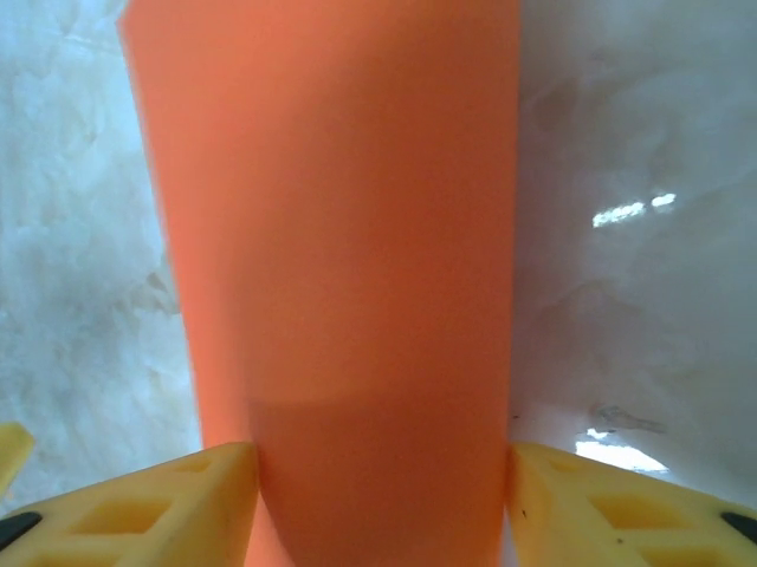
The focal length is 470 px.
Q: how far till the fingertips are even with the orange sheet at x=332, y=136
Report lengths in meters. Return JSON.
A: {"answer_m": 0.012}
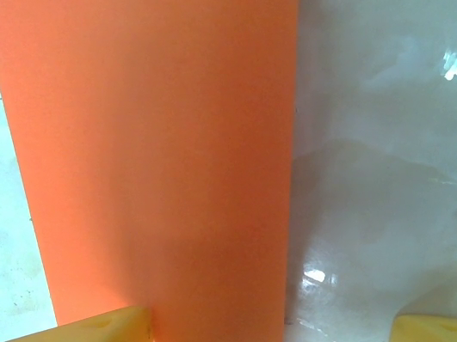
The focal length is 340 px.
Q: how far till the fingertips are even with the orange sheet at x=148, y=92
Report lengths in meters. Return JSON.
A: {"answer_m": 0.007}
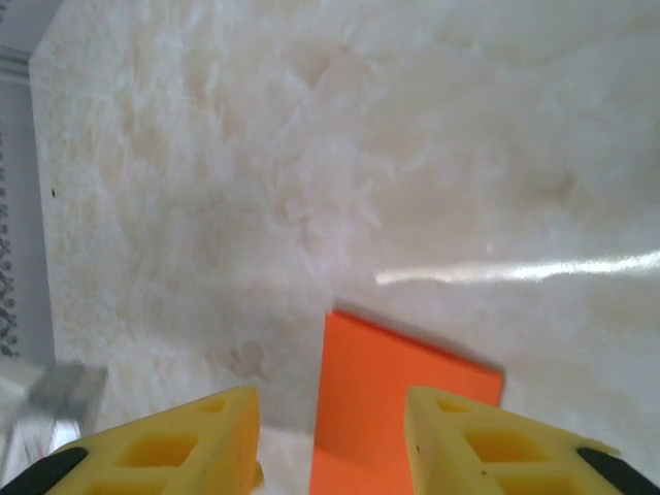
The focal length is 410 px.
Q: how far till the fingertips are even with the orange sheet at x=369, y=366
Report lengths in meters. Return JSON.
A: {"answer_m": 0.098}
